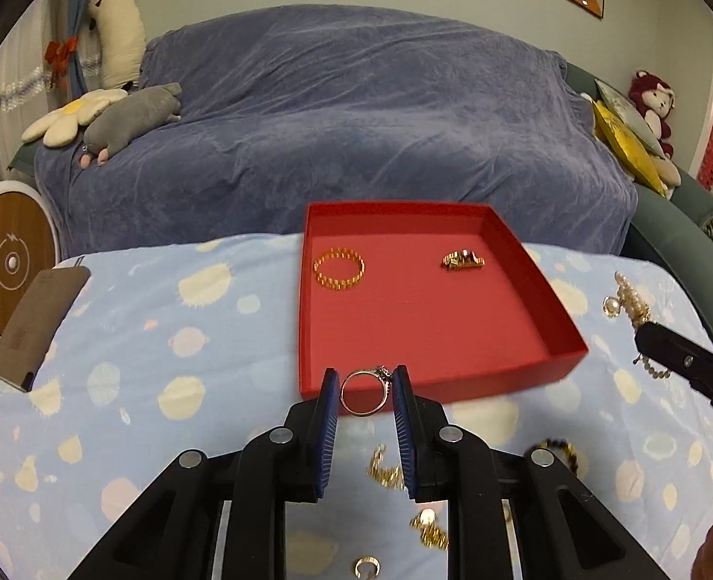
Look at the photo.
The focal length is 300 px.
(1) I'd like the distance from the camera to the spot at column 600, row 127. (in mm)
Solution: Somewhere near 930 millimetres.
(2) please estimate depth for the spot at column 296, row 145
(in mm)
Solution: Around 698 millimetres.
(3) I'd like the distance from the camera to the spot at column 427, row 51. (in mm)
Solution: 893 millimetres or so.
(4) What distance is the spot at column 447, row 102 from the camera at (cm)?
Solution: It's 93.6 centimetres away.
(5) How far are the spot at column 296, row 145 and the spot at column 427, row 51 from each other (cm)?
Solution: About 73.8 centimetres, straight-line.
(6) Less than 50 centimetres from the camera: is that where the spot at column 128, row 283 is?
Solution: yes
